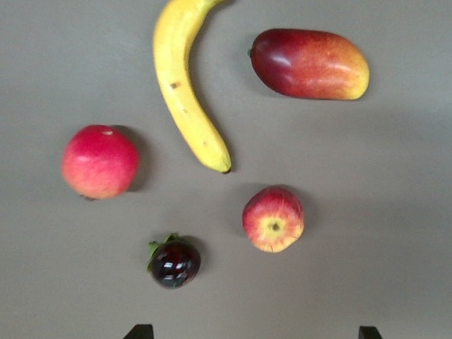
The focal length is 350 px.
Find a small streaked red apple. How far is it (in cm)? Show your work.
Position in the image: (273, 217)
Edges: (248, 236), (300, 201)
Apparent size = √((300 - 248)² + (236 - 201)²) = 63 px
True size ≈ 7.1 cm
Depth = focal length · true size / apparent size = 350 · 7.1 / 63 = 39.4 cm
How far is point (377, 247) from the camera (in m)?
0.449
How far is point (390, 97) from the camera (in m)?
0.388
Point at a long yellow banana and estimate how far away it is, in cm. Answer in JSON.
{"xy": [182, 17], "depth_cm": 34.0}
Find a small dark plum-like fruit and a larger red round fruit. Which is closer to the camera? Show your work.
Small dark plum-like fruit: at (174, 265), depth ≈ 41.2 cm
Larger red round fruit: at (100, 160), depth ≈ 35.6 cm
Depths: 35.6 < 41.2
Closer: larger red round fruit
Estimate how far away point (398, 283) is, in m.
0.465
